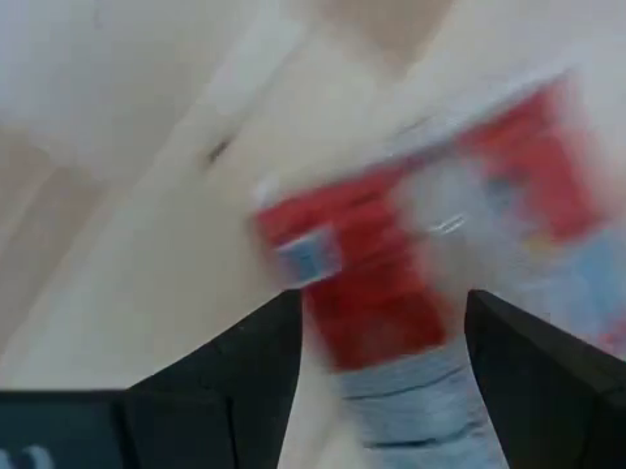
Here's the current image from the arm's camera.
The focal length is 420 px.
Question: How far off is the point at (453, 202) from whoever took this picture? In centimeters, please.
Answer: 11.7

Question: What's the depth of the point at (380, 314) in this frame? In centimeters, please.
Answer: 11.2

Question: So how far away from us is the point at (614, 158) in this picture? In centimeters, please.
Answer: 12.9

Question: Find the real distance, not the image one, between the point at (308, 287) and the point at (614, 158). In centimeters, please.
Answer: 10.8

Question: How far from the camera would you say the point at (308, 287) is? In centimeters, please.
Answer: 11.3

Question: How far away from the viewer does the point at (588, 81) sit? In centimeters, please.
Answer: 12.8

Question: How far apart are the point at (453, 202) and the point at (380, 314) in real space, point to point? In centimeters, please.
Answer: 3.8

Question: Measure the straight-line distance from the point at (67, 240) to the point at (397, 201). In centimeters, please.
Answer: 8.9

